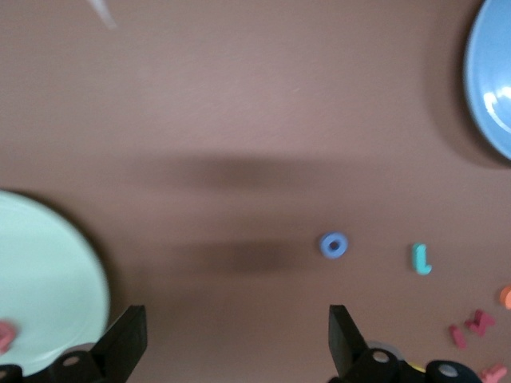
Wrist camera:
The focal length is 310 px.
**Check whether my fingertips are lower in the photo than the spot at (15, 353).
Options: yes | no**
no

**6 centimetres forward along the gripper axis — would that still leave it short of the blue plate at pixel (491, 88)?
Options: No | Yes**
Yes

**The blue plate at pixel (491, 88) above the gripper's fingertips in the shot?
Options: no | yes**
yes

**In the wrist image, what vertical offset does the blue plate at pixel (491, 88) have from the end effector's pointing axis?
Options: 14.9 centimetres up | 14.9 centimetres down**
14.9 centimetres up

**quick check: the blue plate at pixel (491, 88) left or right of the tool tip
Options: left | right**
right

